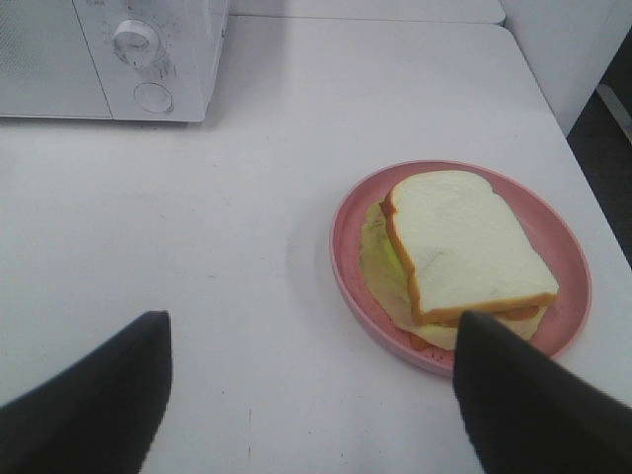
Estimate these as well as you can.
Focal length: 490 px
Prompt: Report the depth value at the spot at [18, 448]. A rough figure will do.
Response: about 6 centimeters

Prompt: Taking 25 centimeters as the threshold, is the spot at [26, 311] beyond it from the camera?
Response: yes

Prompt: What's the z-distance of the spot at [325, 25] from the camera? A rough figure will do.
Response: about 67 centimeters

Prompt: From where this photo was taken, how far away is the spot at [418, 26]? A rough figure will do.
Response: about 69 centimeters

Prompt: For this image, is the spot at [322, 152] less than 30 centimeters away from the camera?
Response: no

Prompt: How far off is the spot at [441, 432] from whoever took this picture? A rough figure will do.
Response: about 34 centimeters

